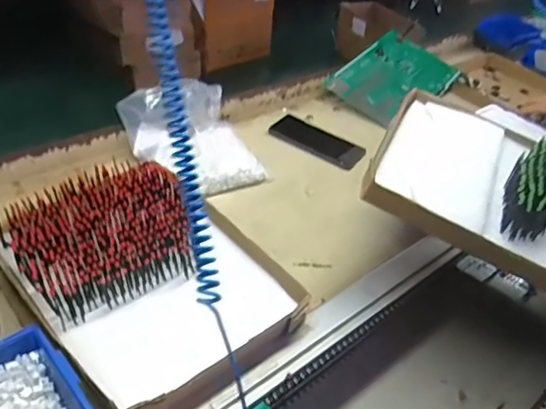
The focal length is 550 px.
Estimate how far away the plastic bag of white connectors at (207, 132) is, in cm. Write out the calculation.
Edge pixels: (157, 86), (216, 195)
Actual size ≈ 18.8 cm
Size in pixels = √((216 − 157)² + (195 − 86)²) = 124 px
Distance = focal length × actual size / size in pixels = 550 × 18.8 / 124 = 83.4 cm
